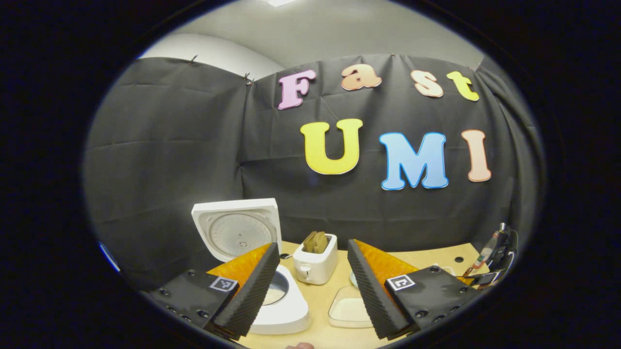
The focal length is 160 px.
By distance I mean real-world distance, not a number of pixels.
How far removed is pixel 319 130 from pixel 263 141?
412 millimetres

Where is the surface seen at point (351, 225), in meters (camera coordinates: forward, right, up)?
(0.820, 0.227, -0.314)

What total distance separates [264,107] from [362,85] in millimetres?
709

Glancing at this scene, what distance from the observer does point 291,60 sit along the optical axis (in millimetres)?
1790

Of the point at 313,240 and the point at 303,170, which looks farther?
the point at 303,170

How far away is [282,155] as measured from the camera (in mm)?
962

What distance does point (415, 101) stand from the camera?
614mm

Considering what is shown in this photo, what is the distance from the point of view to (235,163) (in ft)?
3.421

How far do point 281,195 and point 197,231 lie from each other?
25.34 inches

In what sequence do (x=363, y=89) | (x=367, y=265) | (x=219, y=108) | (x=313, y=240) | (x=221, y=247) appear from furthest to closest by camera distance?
(x=219, y=108) → (x=363, y=89) → (x=313, y=240) → (x=221, y=247) → (x=367, y=265)

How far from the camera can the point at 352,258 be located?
0.127 m

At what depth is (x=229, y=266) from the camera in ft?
0.295

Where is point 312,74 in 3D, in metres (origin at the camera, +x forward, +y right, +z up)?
(0.854, 0.009, 0.801)

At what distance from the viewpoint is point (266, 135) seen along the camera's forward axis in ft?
3.300

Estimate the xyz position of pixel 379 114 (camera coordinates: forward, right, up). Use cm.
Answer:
(71.7, 36.5, 38.5)

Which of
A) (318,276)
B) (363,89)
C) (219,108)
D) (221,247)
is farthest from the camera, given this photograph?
(219,108)

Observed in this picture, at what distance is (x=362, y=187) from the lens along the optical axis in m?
0.790

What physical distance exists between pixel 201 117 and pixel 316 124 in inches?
30.55

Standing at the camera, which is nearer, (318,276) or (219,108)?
(318,276)

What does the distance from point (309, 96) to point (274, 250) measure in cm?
100.4

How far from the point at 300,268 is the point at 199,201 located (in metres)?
0.752

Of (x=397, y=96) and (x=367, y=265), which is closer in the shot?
(x=367, y=265)

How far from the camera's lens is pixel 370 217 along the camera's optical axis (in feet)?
2.545
